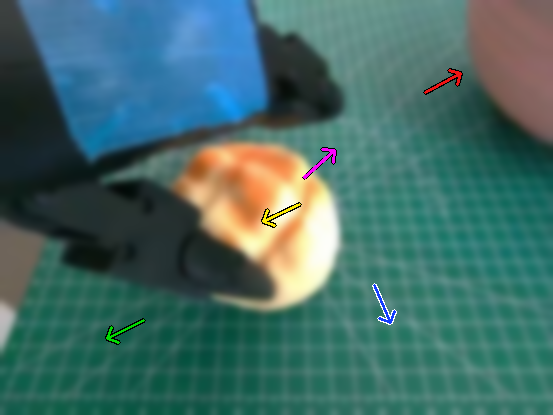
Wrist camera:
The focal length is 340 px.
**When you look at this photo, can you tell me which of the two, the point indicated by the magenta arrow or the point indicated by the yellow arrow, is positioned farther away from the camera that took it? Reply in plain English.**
I'd go with the point indicated by the magenta arrow.

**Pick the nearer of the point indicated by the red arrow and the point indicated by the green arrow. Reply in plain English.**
The closer one is the point indicated by the green arrow.

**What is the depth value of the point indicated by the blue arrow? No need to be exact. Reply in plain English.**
Estimated at 6 inches.

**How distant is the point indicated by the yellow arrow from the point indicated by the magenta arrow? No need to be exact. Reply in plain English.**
4 inches

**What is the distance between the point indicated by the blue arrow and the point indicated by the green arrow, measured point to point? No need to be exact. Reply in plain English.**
I'd say 5 inches.

